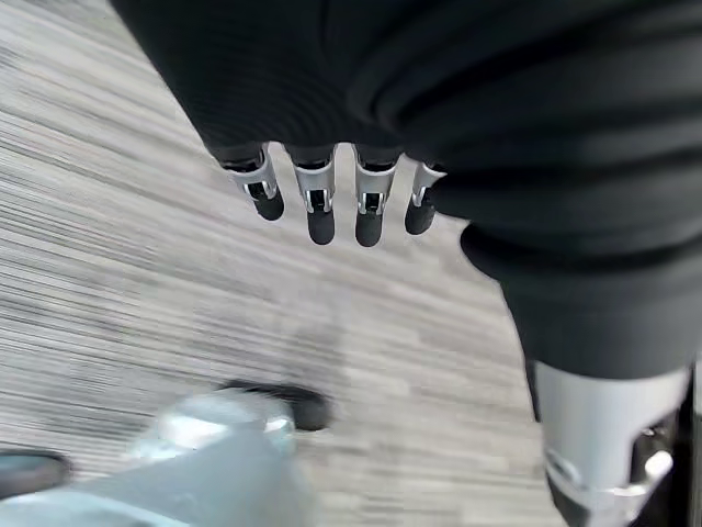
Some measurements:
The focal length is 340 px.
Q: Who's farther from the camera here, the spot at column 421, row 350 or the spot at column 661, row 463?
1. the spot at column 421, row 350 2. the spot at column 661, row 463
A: 1
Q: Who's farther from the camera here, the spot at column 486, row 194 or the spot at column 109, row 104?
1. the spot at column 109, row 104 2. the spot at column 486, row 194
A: 1
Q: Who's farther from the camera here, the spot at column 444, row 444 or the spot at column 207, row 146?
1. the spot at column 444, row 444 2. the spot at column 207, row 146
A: 1
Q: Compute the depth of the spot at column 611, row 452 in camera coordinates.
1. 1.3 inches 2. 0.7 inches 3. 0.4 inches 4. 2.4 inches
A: 4
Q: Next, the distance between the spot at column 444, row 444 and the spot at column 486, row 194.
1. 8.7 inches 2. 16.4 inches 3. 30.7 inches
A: 3
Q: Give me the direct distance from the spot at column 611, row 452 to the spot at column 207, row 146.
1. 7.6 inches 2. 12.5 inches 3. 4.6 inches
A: 3
